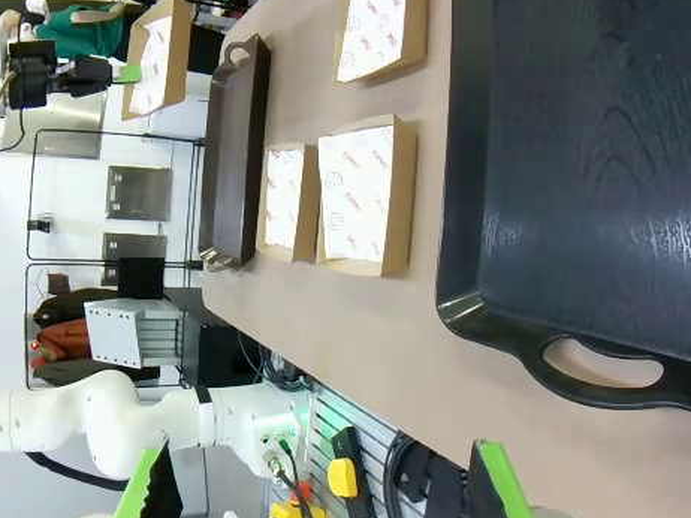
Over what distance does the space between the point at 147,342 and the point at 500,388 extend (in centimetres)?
178.9

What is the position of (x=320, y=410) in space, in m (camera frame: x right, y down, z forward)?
(-0.042, 0.266, 0.926)

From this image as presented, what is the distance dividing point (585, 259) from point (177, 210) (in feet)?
13.480

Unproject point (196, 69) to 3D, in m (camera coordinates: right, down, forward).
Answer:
(-0.805, -1.060, 2.809)

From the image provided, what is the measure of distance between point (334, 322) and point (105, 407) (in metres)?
0.499

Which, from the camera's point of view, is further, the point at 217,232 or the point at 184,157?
the point at 184,157

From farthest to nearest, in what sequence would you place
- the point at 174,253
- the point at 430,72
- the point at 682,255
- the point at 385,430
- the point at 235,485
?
1. the point at 174,253
2. the point at 235,485
3. the point at 385,430
4. the point at 430,72
5. the point at 682,255

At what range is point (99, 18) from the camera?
7.516 ft

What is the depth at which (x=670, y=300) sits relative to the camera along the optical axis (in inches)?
10.28

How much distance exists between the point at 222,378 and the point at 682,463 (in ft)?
5.393

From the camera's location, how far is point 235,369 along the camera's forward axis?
178.0cm

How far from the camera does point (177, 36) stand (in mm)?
585

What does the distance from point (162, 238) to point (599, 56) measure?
410.0cm

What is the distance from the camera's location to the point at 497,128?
1.271ft

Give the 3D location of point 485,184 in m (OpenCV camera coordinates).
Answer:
(0.105, -0.056, 0.396)

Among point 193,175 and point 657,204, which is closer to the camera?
point 657,204

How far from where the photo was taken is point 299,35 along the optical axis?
73.4 cm

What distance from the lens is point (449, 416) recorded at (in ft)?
1.395

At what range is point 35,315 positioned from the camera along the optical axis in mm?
3455

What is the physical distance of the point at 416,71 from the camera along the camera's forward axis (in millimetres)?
490

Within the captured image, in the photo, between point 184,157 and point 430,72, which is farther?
point 184,157

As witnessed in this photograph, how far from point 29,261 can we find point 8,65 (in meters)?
3.627

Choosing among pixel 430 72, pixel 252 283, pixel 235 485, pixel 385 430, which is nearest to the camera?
pixel 430 72
